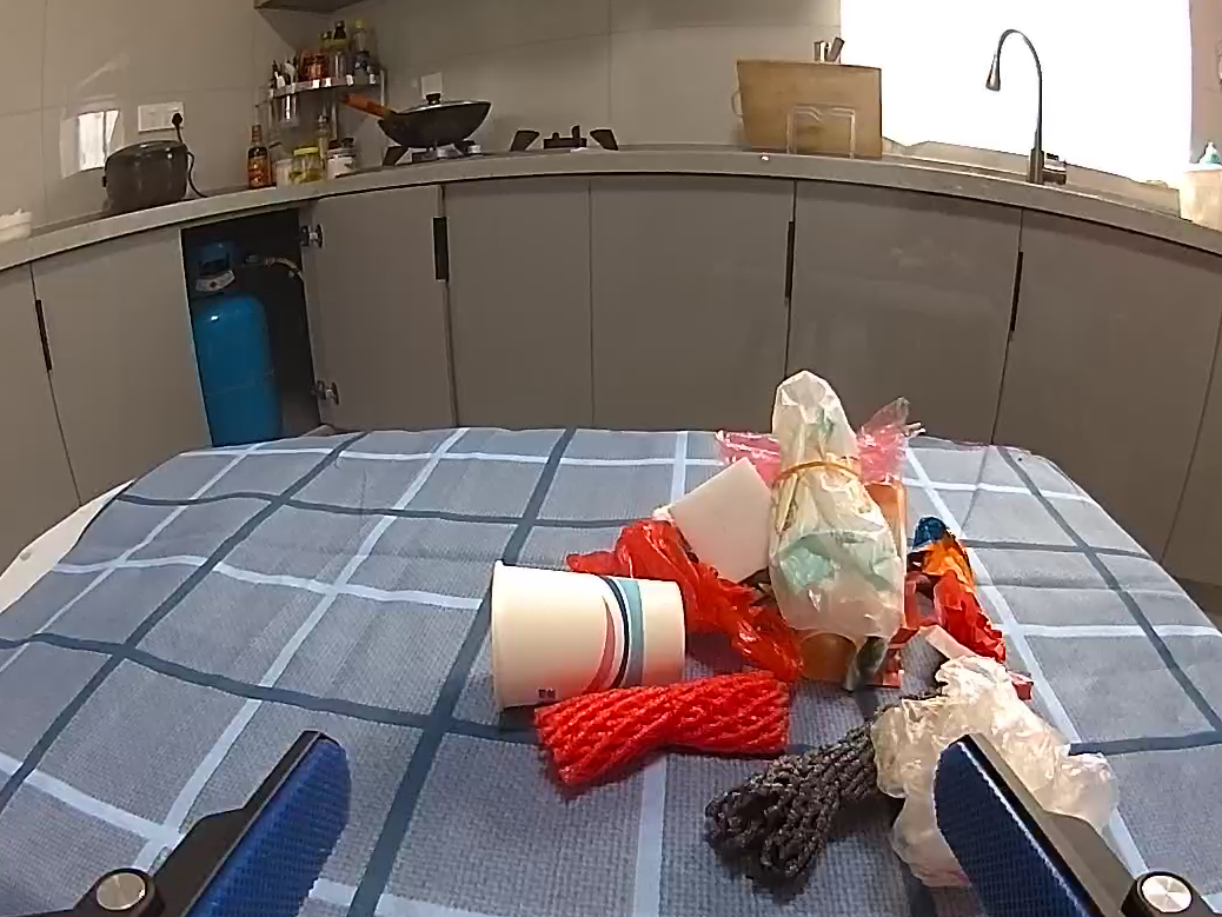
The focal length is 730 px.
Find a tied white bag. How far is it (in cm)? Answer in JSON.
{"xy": [837, 575], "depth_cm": 32.8}
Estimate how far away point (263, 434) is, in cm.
179.7
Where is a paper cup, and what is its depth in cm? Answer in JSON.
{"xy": [569, 633], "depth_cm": 31.8}
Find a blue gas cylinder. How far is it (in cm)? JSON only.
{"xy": [228, 325], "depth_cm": 161.1}
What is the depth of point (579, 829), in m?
0.28
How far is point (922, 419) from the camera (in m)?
1.33
